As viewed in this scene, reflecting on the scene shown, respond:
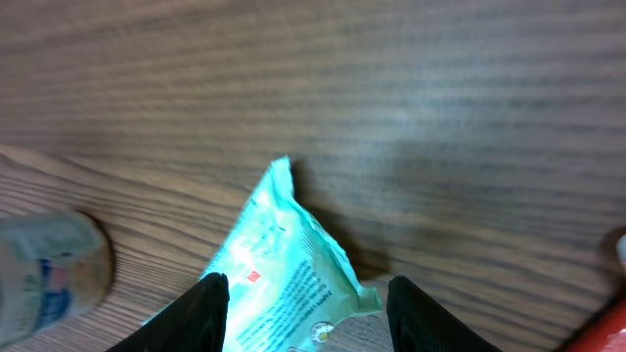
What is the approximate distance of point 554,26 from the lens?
0.128 meters

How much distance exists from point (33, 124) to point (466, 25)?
27.6cm

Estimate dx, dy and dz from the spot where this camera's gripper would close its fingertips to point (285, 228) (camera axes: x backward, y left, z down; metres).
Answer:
(-0.041, 0.010, -0.012)

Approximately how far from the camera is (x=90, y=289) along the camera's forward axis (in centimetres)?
18.3

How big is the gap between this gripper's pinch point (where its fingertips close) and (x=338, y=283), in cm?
3.3

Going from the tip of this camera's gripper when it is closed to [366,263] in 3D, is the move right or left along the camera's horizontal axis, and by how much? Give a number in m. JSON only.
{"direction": "right", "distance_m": 0.027}

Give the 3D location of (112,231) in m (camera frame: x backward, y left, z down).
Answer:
(-0.199, 0.125, 0.036)

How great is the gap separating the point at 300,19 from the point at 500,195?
0.125 m

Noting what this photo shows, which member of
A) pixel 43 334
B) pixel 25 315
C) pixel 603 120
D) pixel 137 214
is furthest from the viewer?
pixel 43 334

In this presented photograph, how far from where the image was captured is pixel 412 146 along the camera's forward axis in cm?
14.5

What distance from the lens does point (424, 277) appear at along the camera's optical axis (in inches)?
5.65

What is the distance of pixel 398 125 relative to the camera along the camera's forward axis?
0.481ft

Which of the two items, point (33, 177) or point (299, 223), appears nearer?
point (299, 223)

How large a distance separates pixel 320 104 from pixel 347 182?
41 millimetres

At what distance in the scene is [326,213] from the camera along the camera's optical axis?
0.157m

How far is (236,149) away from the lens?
0.564ft

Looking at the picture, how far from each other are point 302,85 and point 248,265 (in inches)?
3.57

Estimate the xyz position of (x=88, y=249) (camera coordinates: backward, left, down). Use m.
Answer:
(-0.183, 0.129, 0.044)

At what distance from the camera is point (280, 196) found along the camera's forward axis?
141 millimetres

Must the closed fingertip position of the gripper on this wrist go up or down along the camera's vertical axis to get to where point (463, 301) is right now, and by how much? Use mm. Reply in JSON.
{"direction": "down", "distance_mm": 21}

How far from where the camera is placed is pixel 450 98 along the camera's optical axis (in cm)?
14.0

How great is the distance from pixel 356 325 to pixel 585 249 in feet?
0.332

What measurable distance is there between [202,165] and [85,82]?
10.6cm

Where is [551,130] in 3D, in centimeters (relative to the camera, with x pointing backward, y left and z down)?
(-12.8, -9.8, -1.8)

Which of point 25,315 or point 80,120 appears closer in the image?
point 25,315

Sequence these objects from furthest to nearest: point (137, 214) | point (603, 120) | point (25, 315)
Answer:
1. point (137, 214)
2. point (25, 315)
3. point (603, 120)

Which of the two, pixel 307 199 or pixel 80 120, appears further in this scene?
pixel 80 120
